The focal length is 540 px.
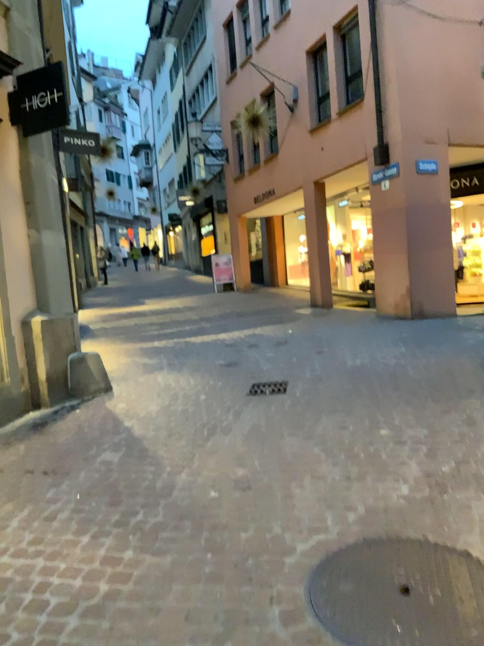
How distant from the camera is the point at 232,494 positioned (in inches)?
112

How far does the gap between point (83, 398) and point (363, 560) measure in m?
3.24

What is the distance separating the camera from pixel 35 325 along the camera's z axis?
4871mm

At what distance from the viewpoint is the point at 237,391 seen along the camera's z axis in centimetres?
461

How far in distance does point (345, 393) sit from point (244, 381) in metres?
0.96

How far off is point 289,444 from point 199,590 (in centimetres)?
149

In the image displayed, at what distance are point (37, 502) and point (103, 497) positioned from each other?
36cm

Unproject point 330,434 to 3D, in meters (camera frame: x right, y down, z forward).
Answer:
(0.59, 0.79, 3.59)

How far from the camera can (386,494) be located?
8.76 ft

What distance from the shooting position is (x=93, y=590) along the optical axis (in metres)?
2.13

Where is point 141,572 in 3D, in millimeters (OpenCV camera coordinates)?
(-412, 1060, 2230)

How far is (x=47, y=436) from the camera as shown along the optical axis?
157 inches

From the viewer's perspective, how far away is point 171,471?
3.21 m

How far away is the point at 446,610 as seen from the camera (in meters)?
1.81

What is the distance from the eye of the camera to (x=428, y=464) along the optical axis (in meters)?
2.94

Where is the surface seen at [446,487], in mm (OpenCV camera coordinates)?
(1015, 845, 2668)

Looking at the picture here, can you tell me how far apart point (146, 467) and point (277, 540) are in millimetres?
1186
